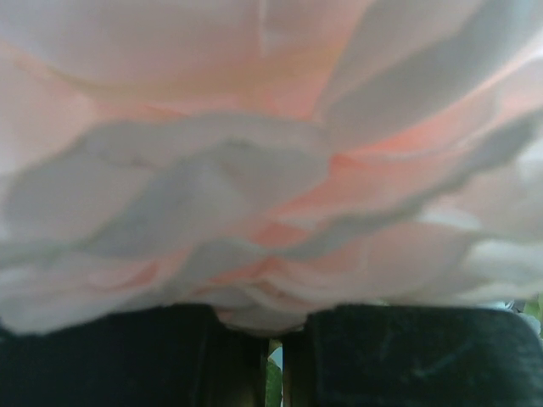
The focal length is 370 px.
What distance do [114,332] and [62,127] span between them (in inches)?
1.52

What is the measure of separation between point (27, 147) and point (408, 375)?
2.43 inches

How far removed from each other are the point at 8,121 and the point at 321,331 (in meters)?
0.057

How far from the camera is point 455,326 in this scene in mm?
33

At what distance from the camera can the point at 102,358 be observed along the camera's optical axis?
0.032m

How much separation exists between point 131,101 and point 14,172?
0.022 metres

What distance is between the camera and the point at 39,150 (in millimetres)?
58

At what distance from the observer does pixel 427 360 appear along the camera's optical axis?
0.031 meters

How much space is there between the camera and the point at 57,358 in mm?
32

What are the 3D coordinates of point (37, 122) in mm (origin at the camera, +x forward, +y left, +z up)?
(58, 37, 13)

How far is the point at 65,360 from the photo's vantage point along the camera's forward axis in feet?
0.104

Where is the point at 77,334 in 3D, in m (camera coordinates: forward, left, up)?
(0.033, 0.017, -0.012)

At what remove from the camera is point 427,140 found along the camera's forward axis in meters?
0.062

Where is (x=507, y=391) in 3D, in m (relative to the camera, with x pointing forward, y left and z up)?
(0.029, -0.019, -0.015)

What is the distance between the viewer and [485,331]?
33mm

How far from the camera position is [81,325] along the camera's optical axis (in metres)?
0.034
